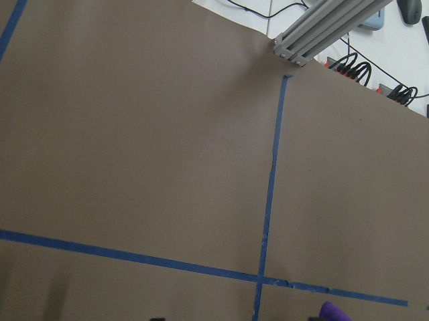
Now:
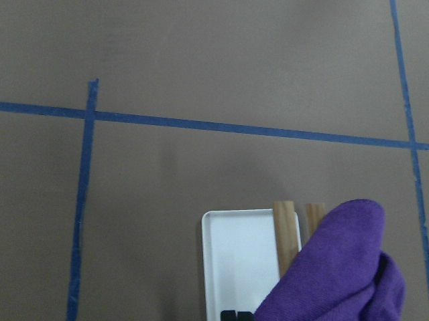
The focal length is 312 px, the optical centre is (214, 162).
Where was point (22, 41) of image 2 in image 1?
out of view
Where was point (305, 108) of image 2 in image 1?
[166, 233]
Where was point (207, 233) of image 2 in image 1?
out of view
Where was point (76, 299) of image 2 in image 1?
out of view
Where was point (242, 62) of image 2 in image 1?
[114, 179]
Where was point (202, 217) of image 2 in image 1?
out of view
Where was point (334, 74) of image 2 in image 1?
[204, 202]
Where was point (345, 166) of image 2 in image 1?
[190, 295]
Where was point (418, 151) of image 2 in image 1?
[263, 285]
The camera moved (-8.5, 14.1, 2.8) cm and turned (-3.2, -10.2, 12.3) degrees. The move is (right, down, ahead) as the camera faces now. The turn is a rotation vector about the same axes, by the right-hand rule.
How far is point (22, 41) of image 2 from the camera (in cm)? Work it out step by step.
Match in image 1: out of view, so can't triangulate
Estimated depth ≈ 33.3 cm
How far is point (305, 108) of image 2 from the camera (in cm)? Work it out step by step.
Match in image 1: (166, 233)
Lens distortion: small
Without the rotation = (166, 233) rotated by (3.2, 10.2, -12.3) degrees = (236, 217)
Parallax in y = 217 - 108 = 109 px
Pixels from centre = 217 - 162 = 55 px
Depth = (focal length × move down - pixels from centre × move ahead) / parallax = (312 × 14.1 - 55 × 2.8) / 109 = (4399.2 - 154) / 109 = 4245.2 / 109 = 38.9 cm
